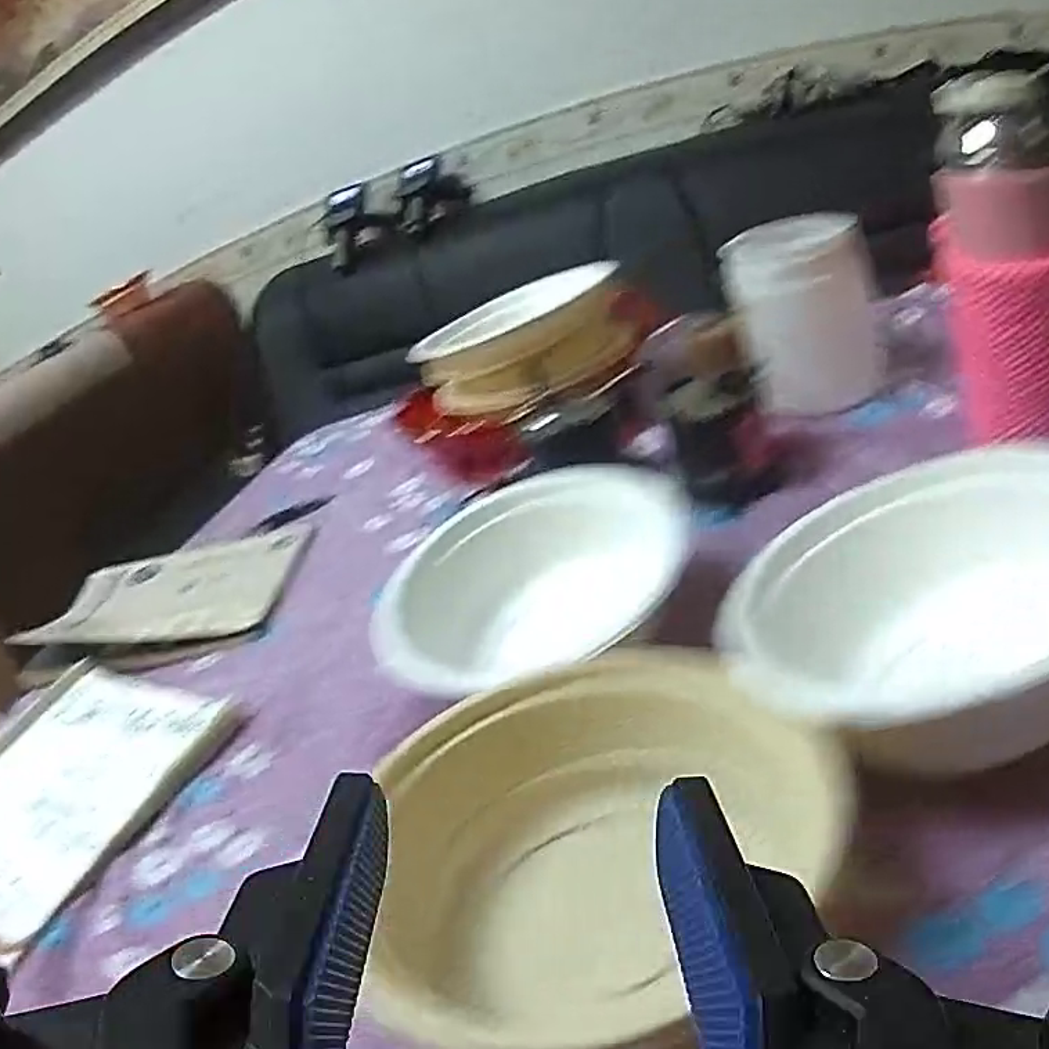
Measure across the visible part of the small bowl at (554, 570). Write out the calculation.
Physical size ≈ 13.6 cm
Edges: (370, 625), (690, 529)
Size in the image = √((690 − 370)² + (625 − 529)²) = 334 px
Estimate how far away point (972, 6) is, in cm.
115.1
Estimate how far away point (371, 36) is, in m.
1.48
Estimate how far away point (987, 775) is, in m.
0.23
